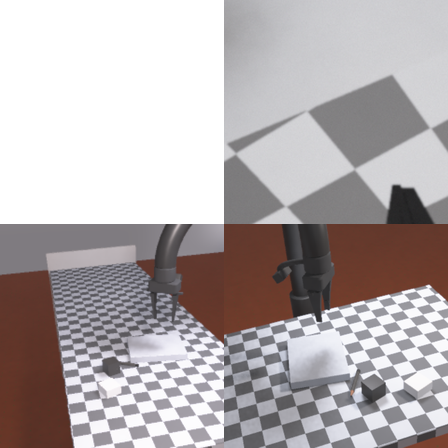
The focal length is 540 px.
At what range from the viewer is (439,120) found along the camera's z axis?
0.931 feet

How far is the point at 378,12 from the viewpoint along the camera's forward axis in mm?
224

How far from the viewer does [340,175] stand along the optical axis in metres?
0.298

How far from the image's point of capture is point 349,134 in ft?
0.932
